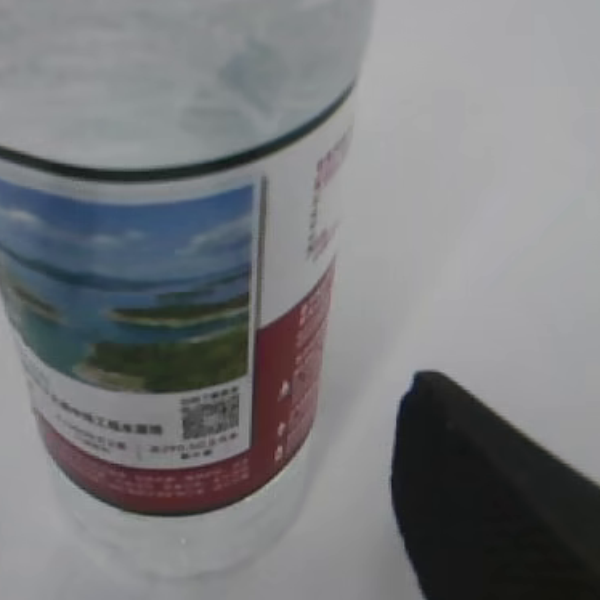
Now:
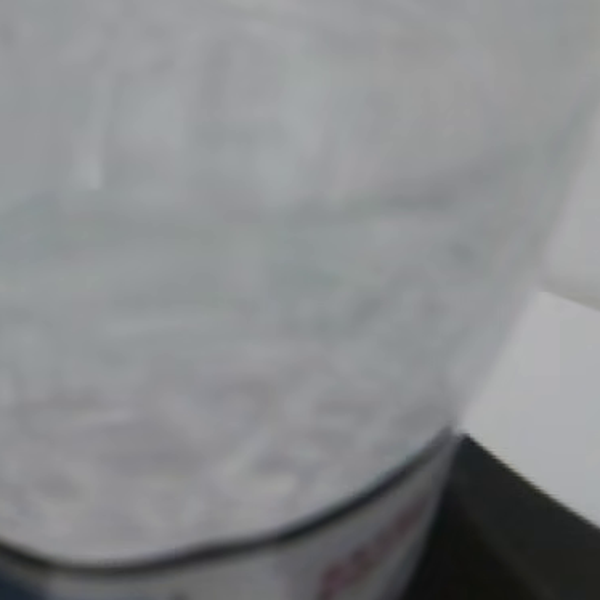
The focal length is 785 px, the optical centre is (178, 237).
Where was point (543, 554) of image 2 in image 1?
on the gripper
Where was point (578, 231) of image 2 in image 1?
out of view
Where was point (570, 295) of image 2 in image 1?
out of view
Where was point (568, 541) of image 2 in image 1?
on the gripper
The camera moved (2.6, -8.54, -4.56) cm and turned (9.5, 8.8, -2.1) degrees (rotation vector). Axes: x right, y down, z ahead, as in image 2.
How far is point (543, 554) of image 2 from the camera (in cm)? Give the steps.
Match in image 1: it moves with the camera, so can't triangulate
Estimated depth ≈ 7.2 cm
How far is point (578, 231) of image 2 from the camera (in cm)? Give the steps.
Match in image 1: out of view, so can't triangulate
Estimated depth ≈ 42.0 cm
